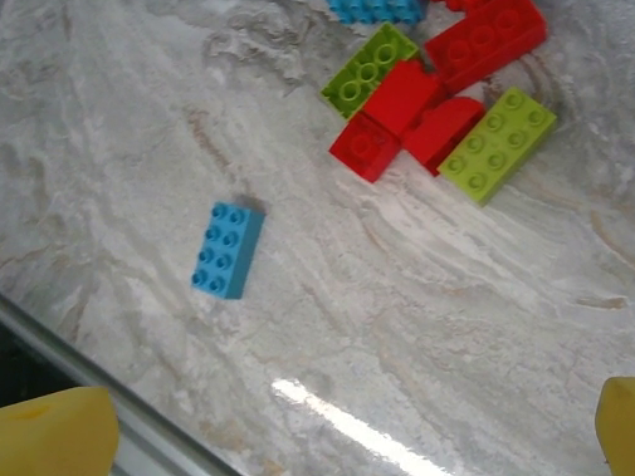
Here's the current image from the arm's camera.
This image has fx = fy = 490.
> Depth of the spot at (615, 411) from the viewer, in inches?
The spot at (615, 411) sits about 3.4in away.
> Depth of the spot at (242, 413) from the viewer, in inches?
The spot at (242, 413) sits about 13.6in away.
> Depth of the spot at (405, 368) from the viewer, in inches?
The spot at (405, 368) sits about 11.7in away.
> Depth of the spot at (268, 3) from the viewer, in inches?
The spot at (268, 3) sits about 15.0in away.
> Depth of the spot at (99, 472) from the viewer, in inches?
The spot at (99, 472) sits about 3.7in away.
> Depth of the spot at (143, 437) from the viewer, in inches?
The spot at (143, 437) sits about 15.0in away.
